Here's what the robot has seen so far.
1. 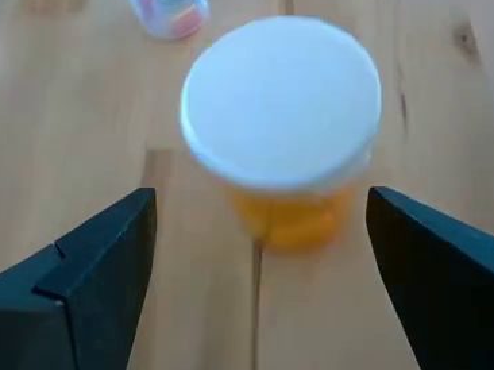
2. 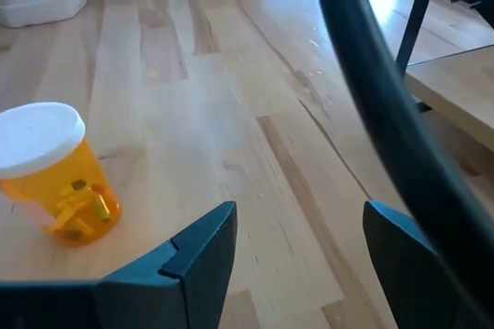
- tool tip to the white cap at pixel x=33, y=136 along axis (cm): 3.4
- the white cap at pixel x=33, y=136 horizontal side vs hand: left
